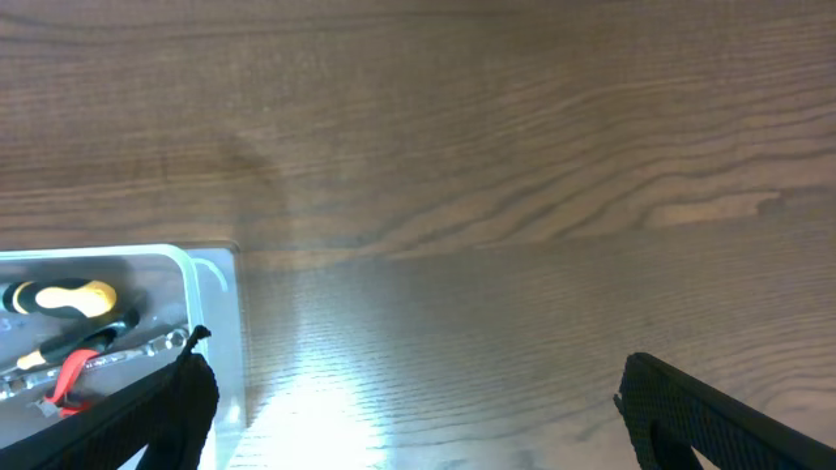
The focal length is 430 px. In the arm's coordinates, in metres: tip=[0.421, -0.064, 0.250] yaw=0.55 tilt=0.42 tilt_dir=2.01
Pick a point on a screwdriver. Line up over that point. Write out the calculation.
Screwdriver: pixel (73, 299)
Spot straight below the gripper: (399, 271)
Offset right in the image ≈ -0.246 m
Offset up in the image ≈ -0.020 m
Image right, in the arm's axes = (cos(yaw), sin(yaw)) = (cos(0.55), sin(0.55)) = (0.853, 0.523)
Image up, in the arm's axes = (-sin(yaw), cos(yaw)) = (-0.523, 0.853)
Move = offset right × image right + offset up × image up = -0.246 × (0.853, 0.523) + (-0.020) × (-0.523, 0.853) = (-0.199, -0.146) m
Goal = tip + move = (0.421, -0.064) + (-0.199, -0.146) = (0.222, -0.210) m
Distance to move = √((-0.199)² + (-0.146)²) = 0.247 m
Lined up before moving (within 0.02 m)? 0.247 ≥ 0.02, so no
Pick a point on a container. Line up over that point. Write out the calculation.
Container: pixel (184, 278)
Spot straight below the gripper: (399, 271)
Offset right in the image ≈ -0.177 m
Offset up in the image ≈ -0.008 m
Image right, in the arm's axes = (cos(yaw), sin(yaw)) = (cos(0.55), sin(0.55)) = (0.853, 0.523)
Image up, in the arm's axes = (-sin(yaw), cos(yaw)) = (-0.523, 0.853)
Move = offset right × image right + offset up × image up = -0.177 × (0.853, 0.523) + (-0.008) × (-0.523, 0.853) = (-0.147, -0.099) m
Goal = tip + move = (0.421, -0.064) + (-0.147, -0.099) = (0.274, -0.163) m
Distance to move = √((-0.147)² + (-0.099)²) = 0.177 m
Lined up before moving (within 0.02 m)? 0.177 ≥ 0.02, so no
